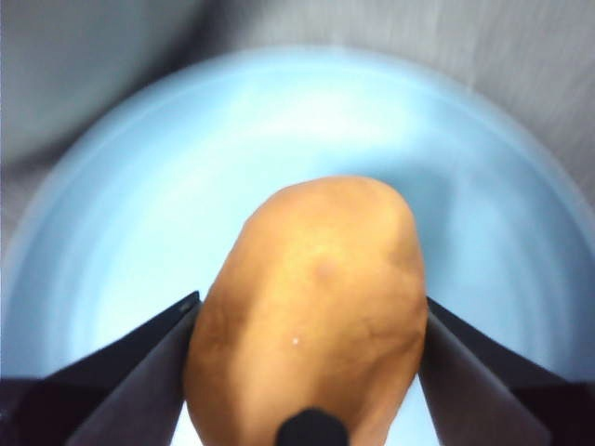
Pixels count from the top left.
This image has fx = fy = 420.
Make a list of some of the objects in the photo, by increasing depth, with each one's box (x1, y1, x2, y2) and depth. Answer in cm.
- gray object: [2, 0, 204, 169], 12.9 cm
- light blue plate: [2, 48, 595, 378], 16.7 cm

